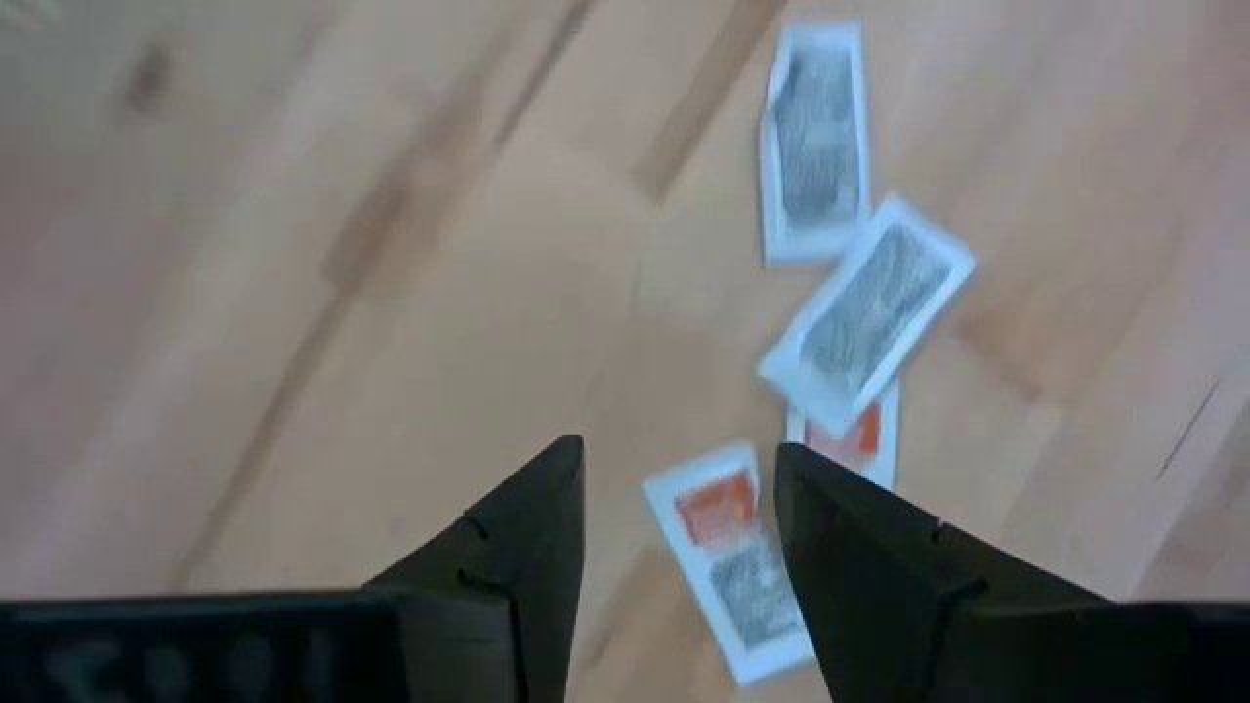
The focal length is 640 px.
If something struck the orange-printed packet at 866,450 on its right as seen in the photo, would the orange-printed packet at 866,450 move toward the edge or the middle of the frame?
the middle

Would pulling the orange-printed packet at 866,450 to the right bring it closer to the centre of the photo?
no

